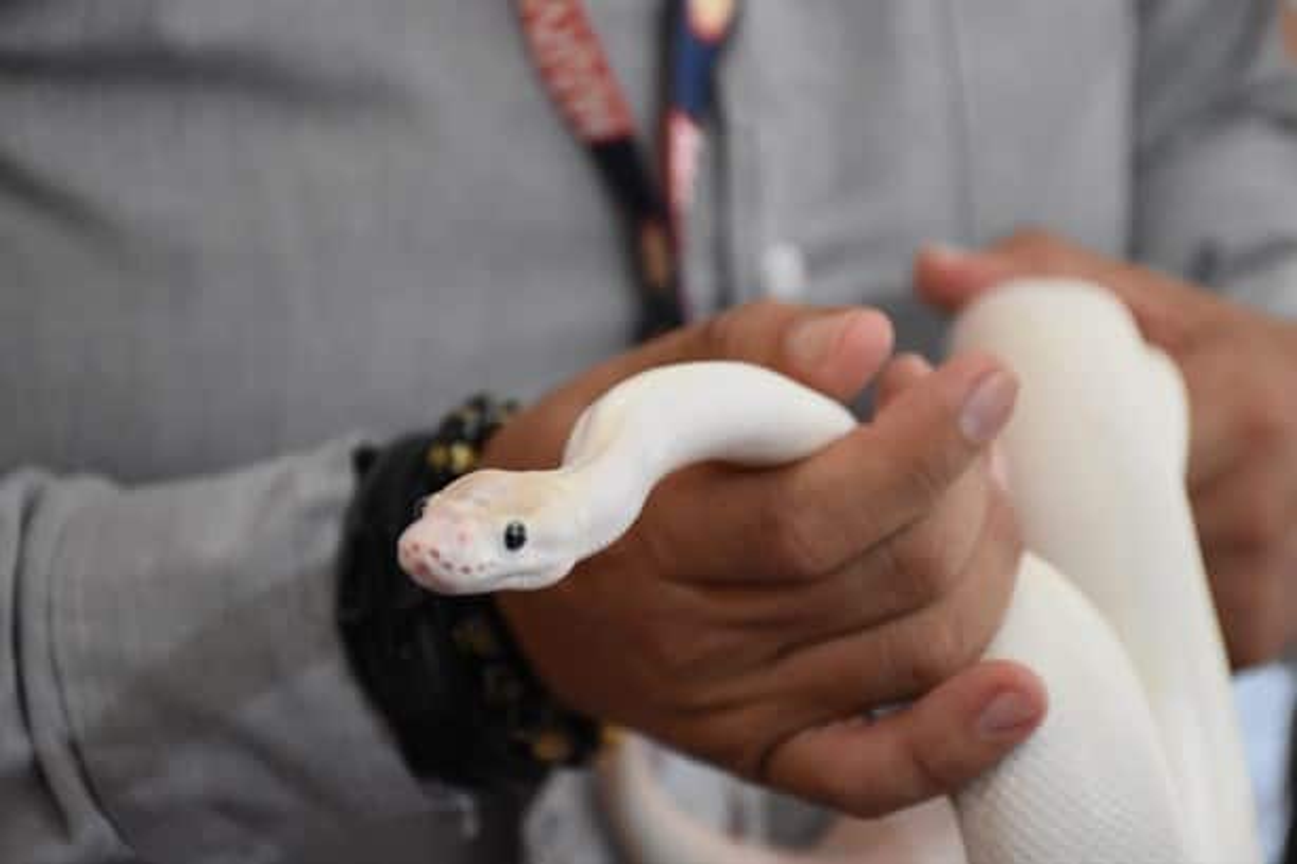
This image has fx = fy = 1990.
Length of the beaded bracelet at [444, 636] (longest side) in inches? 2.8 inches.
